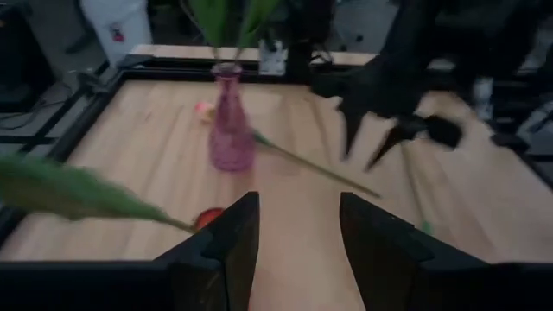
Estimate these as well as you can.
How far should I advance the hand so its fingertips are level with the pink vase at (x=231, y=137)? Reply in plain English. The along-axis distance from the fingertips to the pink vase at (x=231, y=137) works out to 27.8 centimeters.
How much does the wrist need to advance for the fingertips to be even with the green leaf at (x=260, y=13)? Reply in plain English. Depth-wise, along the approach, the green leaf at (x=260, y=13) lies in front of the fingers by 20.9 centimeters.
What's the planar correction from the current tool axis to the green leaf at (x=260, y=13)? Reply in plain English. The in-plane displacement from the gripper axis to the green leaf at (x=260, y=13) amounts to 2.8 centimeters left and 9.6 centimeters up.
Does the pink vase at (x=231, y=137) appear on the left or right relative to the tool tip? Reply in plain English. Compared with the jaws, the pink vase at (x=231, y=137) is off to the left.
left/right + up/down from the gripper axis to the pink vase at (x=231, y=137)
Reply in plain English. The alignment correction needed for the pink vase at (x=231, y=137) in the tool frame is 7.7 centimeters left and 5.1 centimeters down.
